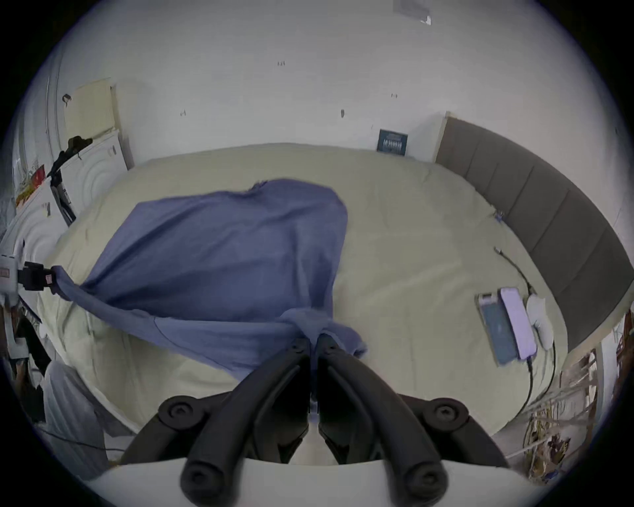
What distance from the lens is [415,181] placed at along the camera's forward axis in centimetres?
57.5

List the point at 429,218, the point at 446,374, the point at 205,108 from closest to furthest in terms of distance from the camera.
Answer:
the point at 446,374
the point at 429,218
the point at 205,108

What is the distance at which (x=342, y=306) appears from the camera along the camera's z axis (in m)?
0.257

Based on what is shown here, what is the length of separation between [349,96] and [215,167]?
2.497 ft

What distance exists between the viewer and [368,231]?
14.44 inches

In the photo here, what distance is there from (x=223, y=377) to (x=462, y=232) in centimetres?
56.3

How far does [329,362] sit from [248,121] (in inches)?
46.07

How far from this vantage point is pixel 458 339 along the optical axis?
8.64 inches

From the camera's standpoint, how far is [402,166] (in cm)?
70.0

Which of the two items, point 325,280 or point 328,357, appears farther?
point 325,280

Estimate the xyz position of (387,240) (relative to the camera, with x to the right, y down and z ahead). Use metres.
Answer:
(0.139, -0.026, 0.352)

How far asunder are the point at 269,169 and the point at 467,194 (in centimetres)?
71.8

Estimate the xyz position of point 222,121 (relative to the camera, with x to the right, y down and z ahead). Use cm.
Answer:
(-55.0, -77.0, 82.4)

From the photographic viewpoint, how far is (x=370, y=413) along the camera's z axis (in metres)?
0.043

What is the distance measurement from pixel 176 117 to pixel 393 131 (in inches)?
52.59

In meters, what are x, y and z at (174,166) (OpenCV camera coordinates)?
(-0.699, -0.428, 0.683)

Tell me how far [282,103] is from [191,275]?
0.988m

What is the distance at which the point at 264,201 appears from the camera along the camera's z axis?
389mm

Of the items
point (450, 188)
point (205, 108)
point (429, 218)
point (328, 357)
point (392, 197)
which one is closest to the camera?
point (328, 357)

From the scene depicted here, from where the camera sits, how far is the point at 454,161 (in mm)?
695

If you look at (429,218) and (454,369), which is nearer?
(454,369)

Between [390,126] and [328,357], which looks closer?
[328,357]

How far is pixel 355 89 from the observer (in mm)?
719
